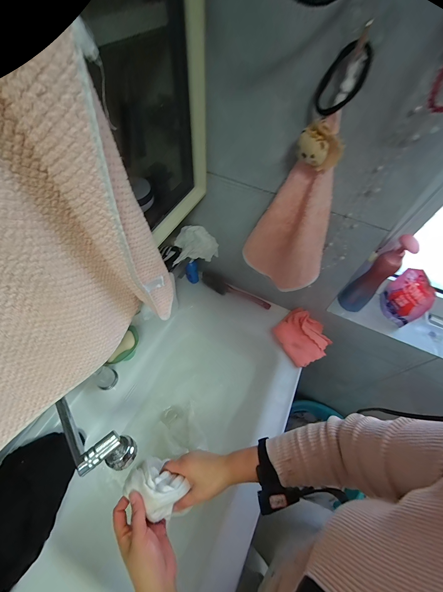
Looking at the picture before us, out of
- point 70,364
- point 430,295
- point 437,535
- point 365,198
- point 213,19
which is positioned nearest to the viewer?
point 437,535

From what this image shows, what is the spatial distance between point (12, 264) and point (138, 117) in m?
0.368

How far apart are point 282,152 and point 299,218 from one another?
112 millimetres

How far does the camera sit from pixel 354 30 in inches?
9.97

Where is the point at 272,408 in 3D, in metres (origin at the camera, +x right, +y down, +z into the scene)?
(0.146, 0.321, 0.684)

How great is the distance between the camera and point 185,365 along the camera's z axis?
0.746m

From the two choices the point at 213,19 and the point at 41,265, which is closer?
the point at 41,265

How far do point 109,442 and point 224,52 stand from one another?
603 mm

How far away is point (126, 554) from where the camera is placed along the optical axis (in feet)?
1.145

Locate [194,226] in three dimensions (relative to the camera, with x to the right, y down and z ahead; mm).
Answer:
(-71, -181, 619)

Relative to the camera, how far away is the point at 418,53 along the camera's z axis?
24.2 cm

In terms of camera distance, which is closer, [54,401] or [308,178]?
[54,401]

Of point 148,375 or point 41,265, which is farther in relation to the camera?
point 148,375

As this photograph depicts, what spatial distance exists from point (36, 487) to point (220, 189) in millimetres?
693

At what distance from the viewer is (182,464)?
0.440 metres

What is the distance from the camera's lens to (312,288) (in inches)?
23.86

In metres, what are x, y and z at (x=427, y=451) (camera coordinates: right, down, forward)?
(0.207, 0.156, 0.240)

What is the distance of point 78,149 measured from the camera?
160mm

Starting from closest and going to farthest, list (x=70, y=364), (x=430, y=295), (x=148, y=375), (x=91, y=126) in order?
(x=91, y=126)
(x=70, y=364)
(x=430, y=295)
(x=148, y=375)

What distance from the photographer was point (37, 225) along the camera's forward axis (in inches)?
7.26

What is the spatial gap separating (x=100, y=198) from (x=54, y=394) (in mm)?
241

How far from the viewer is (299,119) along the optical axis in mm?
346

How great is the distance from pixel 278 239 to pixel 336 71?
25.4 centimetres
